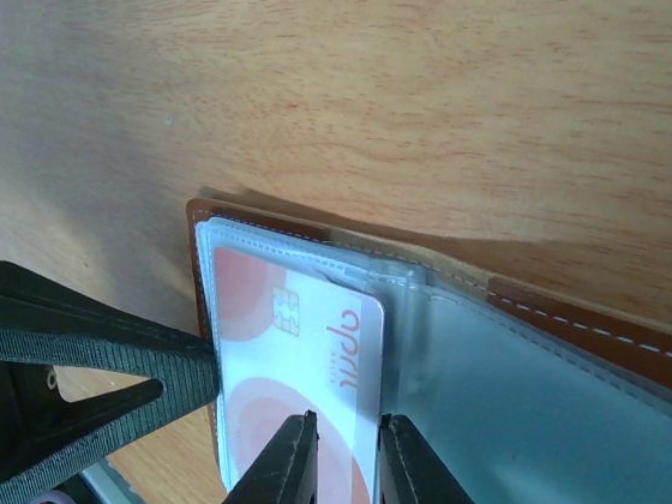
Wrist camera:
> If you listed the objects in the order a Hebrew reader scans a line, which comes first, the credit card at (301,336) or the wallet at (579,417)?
the wallet
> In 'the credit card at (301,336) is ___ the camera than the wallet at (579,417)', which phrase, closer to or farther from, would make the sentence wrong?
closer to
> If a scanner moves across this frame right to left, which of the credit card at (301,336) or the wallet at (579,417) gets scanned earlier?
the wallet
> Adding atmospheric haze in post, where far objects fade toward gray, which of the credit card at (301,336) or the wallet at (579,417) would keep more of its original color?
the wallet
